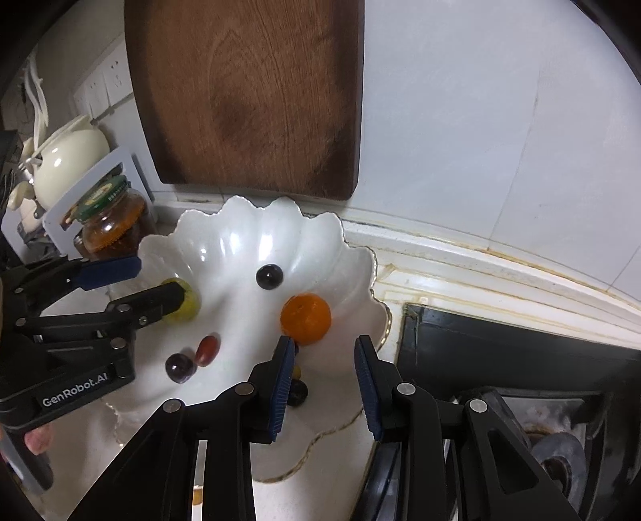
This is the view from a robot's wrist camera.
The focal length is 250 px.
**Of the red grape at (207, 350) and the white scalloped plate at (240, 241), which one is farther from the camera?**
My answer is the white scalloped plate.

**How far is the red grape at (207, 350) to the dark grape at (269, 275)?**
My estimate is 9.8cm.

**the depth at the black stove at (521, 381)?**
17.7cm, roughly.

**How far from the camera would you say the green grape at (188, 307) is?**
22.4cm.

**The black stove at (521, 381) is how far from point (440, 163)?**
Around 23.3cm.

**From where this photo was taken, how far away is the dark grape at (269, 275)?**
25.0cm or so.

**Depth reading at point (328, 317)?**
Close to 20.9cm.

